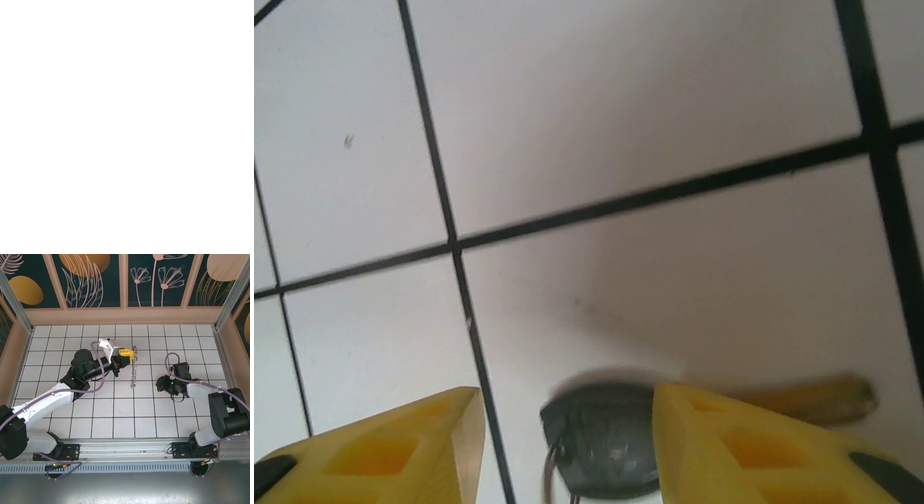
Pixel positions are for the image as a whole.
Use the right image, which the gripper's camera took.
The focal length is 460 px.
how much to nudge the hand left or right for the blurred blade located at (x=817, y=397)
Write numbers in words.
five centimetres to the right
